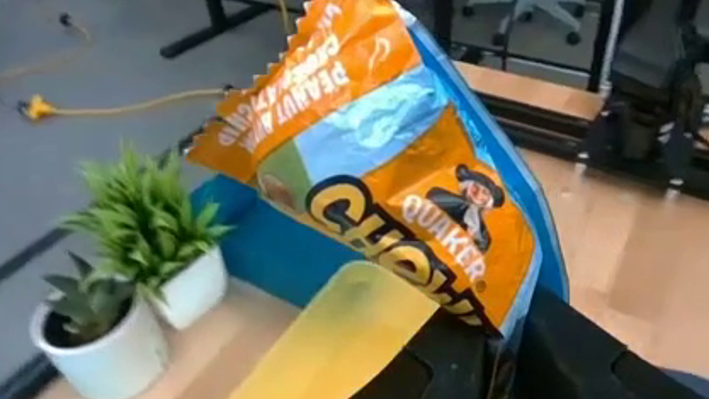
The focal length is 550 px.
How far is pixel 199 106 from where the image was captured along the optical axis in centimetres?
259.1

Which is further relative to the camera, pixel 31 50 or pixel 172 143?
pixel 31 50

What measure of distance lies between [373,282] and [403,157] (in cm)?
40.1

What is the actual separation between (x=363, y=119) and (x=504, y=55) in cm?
275.2

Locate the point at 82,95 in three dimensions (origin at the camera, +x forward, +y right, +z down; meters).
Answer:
(2.740, -1.253, -0.482)

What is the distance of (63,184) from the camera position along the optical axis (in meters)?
2.193

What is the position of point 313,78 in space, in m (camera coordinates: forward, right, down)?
(0.085, -0.006, -0.018)

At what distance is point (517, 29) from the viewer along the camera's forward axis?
2.949m

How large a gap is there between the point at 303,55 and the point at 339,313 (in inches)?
15.83

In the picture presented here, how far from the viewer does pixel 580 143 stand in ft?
2.146

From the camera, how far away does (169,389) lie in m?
0.471

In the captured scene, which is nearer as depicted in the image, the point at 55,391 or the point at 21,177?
the point at 55,391

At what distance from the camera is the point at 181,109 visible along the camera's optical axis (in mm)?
2576

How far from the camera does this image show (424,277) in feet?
0.264

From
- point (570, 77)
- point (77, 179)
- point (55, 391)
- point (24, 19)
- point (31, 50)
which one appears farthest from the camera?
point (24, 19)

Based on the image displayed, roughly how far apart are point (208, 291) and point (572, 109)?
20.55 inches

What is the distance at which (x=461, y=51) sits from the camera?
2762 millimetres

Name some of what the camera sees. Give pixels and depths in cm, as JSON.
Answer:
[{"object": "bar", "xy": [388, 153], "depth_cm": 8.0}]
